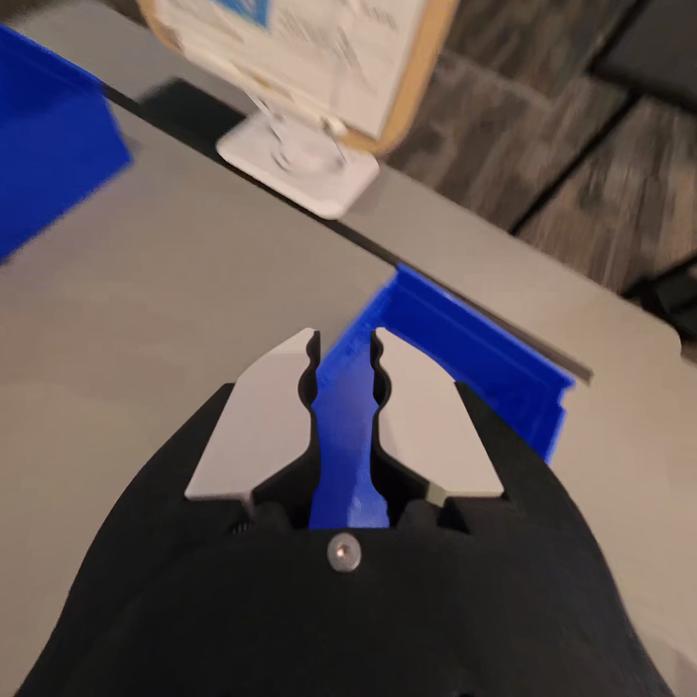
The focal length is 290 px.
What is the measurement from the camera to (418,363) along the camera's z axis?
0.104m

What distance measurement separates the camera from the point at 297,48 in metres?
0.296

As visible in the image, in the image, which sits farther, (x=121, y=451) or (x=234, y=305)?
(x=234, y=305)

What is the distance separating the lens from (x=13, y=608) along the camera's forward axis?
0.825 ft

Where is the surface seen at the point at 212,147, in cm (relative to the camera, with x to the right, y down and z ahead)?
(-21.7, -32.2, 46.9)

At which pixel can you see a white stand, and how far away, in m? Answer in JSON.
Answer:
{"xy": [301, 170], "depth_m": 0.466}

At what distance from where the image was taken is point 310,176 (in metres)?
0.470

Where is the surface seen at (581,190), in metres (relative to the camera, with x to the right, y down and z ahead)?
(1.367, -0.928, 1.713)

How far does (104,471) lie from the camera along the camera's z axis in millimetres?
296

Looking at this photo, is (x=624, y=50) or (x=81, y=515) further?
(x=624, y=50)

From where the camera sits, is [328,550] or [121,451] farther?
[121,451]

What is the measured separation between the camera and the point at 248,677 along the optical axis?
0.125 ft

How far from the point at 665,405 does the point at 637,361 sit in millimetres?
68

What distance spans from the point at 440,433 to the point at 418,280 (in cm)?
25.8

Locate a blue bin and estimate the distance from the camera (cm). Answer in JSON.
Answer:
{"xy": [471, 358], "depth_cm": 35.4}

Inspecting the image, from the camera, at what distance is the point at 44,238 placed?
1.232ft

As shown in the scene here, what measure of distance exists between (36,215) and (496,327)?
56.1 centimetres

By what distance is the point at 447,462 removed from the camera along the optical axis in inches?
2.75

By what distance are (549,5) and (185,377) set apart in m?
4.292
